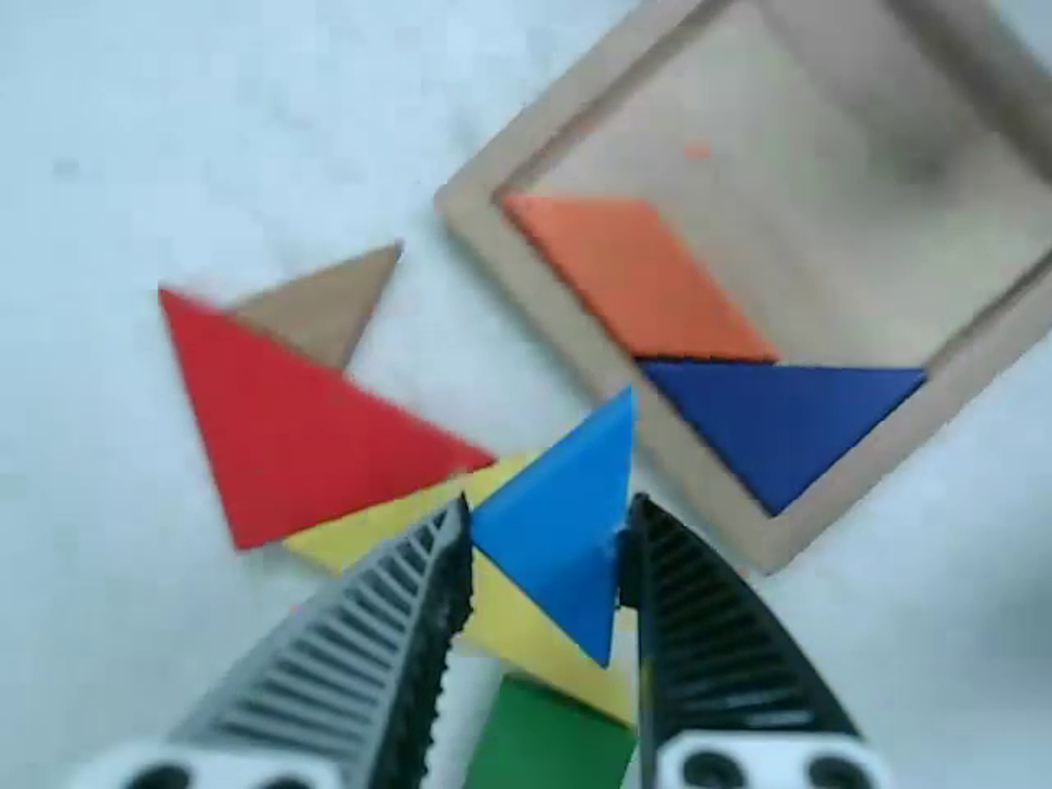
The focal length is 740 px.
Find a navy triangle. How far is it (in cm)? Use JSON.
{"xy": [783, 421], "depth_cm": 17.5}
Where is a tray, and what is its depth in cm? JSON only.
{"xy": [543, 132], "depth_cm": 18.4}
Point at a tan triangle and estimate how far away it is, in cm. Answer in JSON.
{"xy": [329, 304], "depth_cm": 18.5}
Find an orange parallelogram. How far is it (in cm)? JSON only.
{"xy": [635, 280], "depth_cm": 17.8}
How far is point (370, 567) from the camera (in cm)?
10.5
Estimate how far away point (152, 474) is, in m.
0.197
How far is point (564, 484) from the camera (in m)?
0.113
